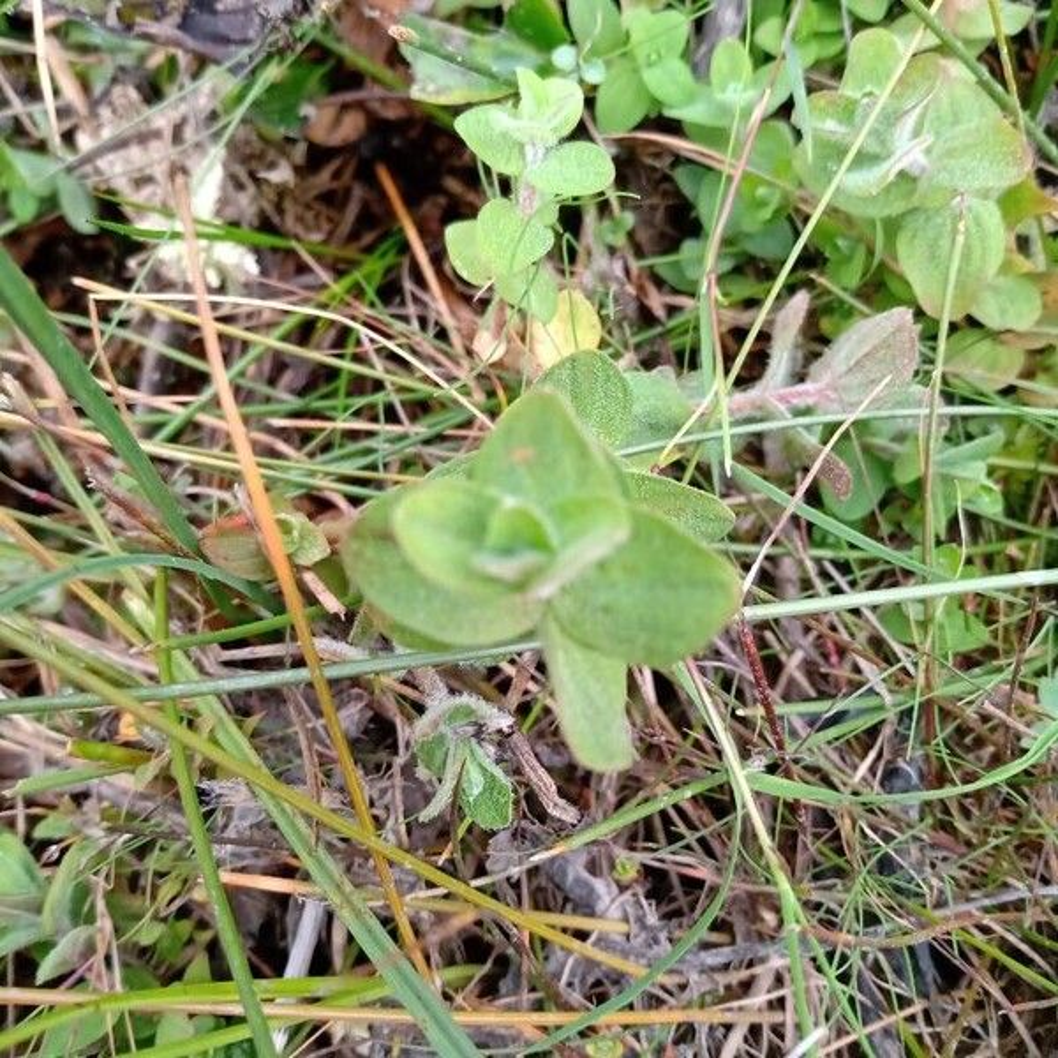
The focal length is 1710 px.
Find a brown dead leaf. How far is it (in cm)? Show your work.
Location: (335, 124)
Edge pixels: (304, 129), (365, 119)
Apparent span = sqrt((365 - 304)**2 + (129 - 119)**2) = 62 px
True span ~ 1.1 cm
Distance from the camera = focal length * true span / apparent span = 1710 * 1.1 / 62 = 30.3 cm
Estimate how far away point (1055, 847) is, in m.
0.264
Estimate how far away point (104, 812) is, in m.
0.266
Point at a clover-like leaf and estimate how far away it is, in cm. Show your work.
Location: (649, 596)
Edge pixels: (556, 619), (734, 572)
Apparent span = sqrt((734 - 556)**2 + (619 - 572)**2) = 184 px
True span ~ 2.1 cm
Distance from the camera = focal length * true span / apparent span = 1710 * 2.1 / 184 = 19.5 cm
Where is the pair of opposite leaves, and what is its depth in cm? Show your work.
Location: (551, 563)
Edge pixels: (367, 506), (727, 619)
Apparent span = sqrt((727 - 367)**2 + (619 - 506)**2) = 377 px
True span ~ 4.4 cm
Distance from the camera = focal length * true span / apparent span = 1710 * 4.4 / 377 = 20.0 cm
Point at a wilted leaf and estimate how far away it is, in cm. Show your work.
Location: (565, 330)
Edge pixels: (533, 358), (593, 305)
Apparent span = sqrt((593 - 533)**2 + (358 - 305)**2) = 80 px
True span ~ 1.3 cm
Distance from the camera = focal length * true span / apparent span = 1710 * 1.3 / 80 = 27.8 cm
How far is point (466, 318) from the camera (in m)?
0.298
